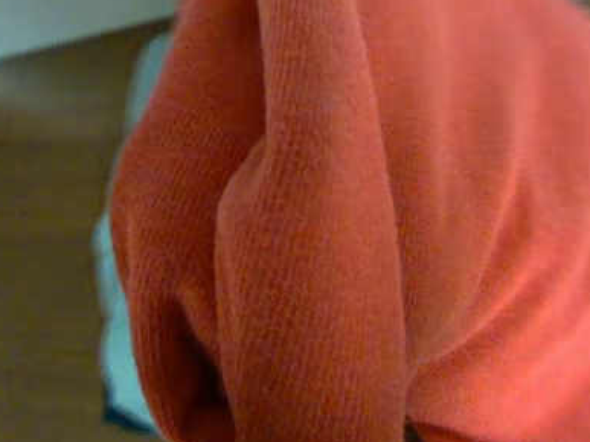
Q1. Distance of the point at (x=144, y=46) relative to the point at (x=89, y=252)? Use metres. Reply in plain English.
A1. The point at (x=89, y=252) and the point at (x=144, y=46) are 0.149 m apart.

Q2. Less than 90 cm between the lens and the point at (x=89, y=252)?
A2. Yes

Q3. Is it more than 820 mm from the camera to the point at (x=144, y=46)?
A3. No

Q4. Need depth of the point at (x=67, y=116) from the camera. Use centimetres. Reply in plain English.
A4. Looking through the camera, the point at (x=67, y=116) is about 37.3 cm away.

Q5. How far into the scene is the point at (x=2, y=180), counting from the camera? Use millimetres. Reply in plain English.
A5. The estimated depth of the point at (x=2, y=180) from the camera is 401 mm.

